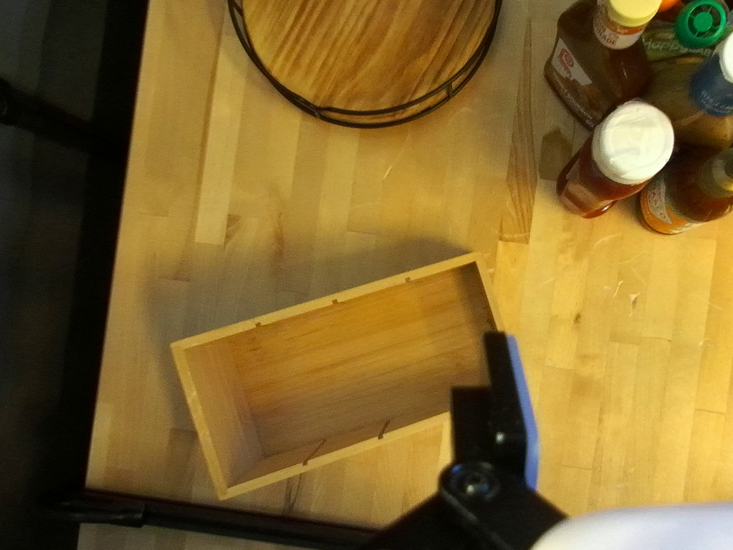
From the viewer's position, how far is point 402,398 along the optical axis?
1.987 feet

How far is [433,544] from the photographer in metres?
0.098

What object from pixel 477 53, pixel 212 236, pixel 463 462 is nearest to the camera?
pixel 463 462

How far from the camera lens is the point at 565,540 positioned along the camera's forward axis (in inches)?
2.95

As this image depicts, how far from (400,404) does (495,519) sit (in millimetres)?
518

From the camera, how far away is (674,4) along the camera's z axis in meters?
0.453

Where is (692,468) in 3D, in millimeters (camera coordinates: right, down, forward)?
(297, 176, 576)

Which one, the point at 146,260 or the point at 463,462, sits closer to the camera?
the point at 463,462

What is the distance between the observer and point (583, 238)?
1.967 ft

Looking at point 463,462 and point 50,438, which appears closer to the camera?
point 463,462

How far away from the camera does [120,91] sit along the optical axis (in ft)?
2.833

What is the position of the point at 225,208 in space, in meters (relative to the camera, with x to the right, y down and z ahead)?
(-0.130, -0.061, 0.644)

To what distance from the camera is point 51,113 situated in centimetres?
78.8

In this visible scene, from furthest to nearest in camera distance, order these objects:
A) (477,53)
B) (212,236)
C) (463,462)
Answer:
(212,236) → (477,53) → (463,462)

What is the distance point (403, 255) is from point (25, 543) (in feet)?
1.861

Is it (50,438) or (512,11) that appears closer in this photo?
(512,11)

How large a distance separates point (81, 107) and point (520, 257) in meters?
0.570

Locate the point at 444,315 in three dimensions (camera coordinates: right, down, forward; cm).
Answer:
(7.2, 3.7, 60.4)

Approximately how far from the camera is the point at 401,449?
60.9 cm

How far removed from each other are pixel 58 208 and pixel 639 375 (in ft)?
2.175

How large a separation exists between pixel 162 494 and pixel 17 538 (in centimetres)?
26.5

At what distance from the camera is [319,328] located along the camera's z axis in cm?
61.9

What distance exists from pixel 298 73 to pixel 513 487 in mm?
565
